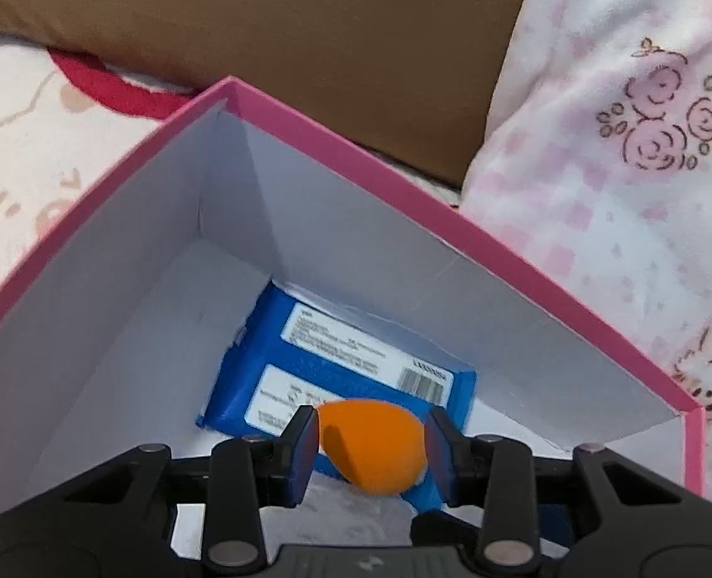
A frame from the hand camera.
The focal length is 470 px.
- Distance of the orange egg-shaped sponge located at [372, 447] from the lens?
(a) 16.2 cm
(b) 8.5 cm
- a
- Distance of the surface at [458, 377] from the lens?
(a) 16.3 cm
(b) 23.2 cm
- b
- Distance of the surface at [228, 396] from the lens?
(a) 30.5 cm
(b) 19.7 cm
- b
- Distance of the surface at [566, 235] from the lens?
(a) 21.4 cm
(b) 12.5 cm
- a
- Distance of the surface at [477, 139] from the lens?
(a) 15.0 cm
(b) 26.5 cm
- b
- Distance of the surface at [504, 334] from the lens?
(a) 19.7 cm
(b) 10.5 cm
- a
